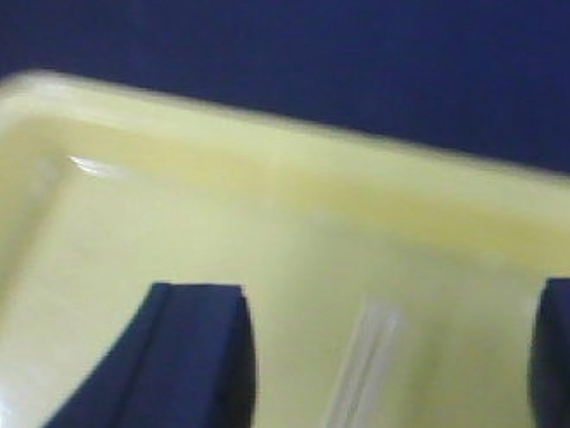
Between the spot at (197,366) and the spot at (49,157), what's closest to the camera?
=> The spot at (197,366)
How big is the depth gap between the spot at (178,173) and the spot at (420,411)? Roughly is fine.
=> 6 centimetres
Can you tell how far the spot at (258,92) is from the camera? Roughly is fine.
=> 37 centimetres
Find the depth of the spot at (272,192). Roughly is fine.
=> 34 centimetres
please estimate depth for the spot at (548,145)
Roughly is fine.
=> 32 centimetres
